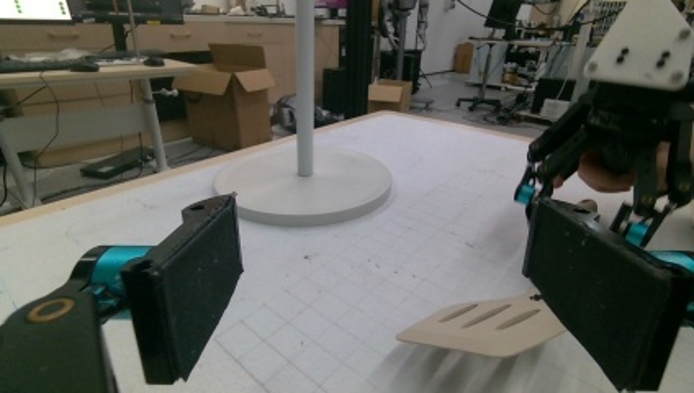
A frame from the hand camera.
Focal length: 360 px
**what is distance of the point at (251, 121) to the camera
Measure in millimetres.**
2296 mm

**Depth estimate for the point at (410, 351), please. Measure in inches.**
8.5 in

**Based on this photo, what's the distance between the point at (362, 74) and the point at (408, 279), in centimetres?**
134.5 cm

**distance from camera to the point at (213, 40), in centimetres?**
249.4 cm

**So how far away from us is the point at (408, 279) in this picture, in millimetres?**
276 mm

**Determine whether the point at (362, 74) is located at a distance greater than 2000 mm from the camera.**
no

